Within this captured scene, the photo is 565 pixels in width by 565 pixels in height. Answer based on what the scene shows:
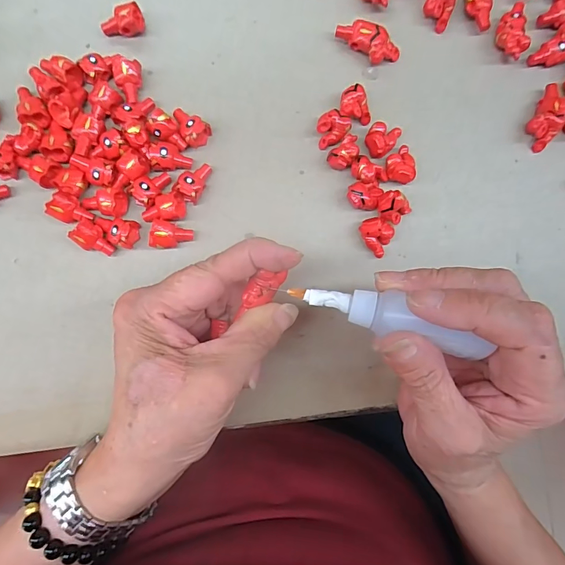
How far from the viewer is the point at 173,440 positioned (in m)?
0.169

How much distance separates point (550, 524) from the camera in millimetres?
953

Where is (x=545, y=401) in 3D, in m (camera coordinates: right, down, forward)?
(0.106, 0.048, 0.158)

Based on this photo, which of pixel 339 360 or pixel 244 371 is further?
pixel 339 360

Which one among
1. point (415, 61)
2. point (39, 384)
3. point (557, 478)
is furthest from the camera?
point (557, 478)

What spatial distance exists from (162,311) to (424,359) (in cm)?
11.7

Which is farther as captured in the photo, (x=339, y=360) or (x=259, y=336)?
(x=339, y=360)

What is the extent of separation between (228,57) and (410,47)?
0.121 meters

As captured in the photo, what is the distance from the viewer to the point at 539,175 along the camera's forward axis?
0.847 ft

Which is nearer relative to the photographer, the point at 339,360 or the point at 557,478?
the point at 339,360

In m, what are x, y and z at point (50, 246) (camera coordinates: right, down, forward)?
(-0.143, -0.022, 0.241)

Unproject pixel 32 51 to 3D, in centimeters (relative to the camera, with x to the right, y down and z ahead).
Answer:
(-15.7, -14.5, 24.7)

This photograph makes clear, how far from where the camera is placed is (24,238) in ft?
0.787

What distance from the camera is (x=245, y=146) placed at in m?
0.251

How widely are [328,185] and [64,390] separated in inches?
8.11

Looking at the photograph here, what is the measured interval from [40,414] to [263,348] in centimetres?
15.1

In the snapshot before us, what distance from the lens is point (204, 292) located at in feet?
0.597

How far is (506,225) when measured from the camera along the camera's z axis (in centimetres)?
25.6

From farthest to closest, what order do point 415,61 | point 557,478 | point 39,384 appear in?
1. point 557,478
2. point 415,61
3. point 39,384

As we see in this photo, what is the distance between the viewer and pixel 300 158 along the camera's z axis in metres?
0.252

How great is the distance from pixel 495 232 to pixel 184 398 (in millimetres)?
217

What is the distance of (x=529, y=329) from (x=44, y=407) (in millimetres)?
258

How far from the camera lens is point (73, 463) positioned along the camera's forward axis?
189mm
